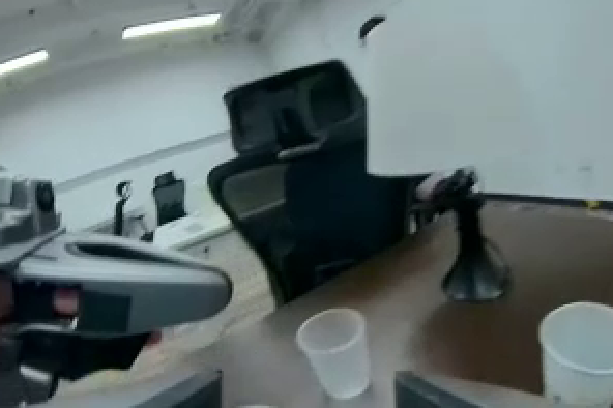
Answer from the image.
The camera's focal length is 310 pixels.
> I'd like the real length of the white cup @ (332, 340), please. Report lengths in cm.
9.3 cm
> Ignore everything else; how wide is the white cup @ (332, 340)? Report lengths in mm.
58 mm
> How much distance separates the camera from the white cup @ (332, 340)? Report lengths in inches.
13.3 in
